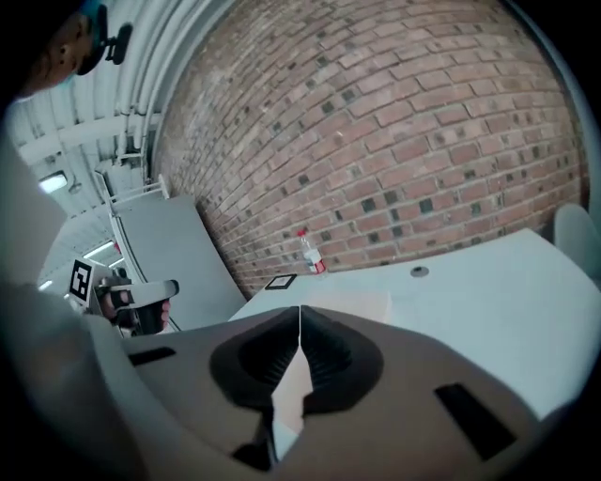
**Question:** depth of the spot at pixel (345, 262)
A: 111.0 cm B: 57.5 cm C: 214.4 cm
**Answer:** B

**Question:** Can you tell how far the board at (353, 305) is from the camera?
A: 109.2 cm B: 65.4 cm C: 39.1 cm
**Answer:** C

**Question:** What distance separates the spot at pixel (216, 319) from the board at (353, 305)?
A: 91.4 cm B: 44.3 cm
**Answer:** A

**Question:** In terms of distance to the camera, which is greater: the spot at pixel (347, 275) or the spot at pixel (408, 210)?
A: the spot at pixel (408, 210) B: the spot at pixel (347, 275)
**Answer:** B

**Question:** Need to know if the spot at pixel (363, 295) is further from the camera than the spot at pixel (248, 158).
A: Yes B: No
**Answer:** B

